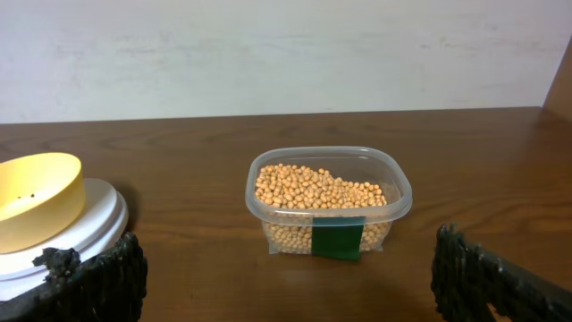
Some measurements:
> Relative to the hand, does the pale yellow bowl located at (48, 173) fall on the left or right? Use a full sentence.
The pale yellow bowl located at (48, 173) lies to the gripper's left.
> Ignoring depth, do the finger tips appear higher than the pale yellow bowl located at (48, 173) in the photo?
No.
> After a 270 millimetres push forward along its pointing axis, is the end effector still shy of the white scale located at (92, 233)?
no
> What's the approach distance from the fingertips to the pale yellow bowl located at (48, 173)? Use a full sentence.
Depth-wise, along the approach, the pale yellow bowl located at (48, 173) lies in front of the fingers by 21.1 centimetres.
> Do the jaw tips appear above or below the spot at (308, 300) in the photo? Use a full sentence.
In the photo, the jaw tips are above the spot at (308, 300).
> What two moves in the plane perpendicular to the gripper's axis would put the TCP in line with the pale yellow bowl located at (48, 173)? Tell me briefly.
You'd move 26.4 centimetres left and 7.7 centimetres down.
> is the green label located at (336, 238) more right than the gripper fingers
yes
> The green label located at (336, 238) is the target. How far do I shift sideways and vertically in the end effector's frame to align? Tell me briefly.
Shift 4.8 centimetres right and 10.5 centimetres down.
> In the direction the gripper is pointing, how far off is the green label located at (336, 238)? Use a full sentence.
The forward offset of the green label located at (336, 238) from the gripper's fingertips along the gripper's pointing direction is 14.1 centimetres.
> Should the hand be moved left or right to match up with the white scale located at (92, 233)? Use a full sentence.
To center on the white scale located at (92, 233), the arm must translate left.
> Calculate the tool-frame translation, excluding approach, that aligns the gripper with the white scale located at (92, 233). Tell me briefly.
Move the gripper 18.9 centimetres left and 11.3 centimetres down.
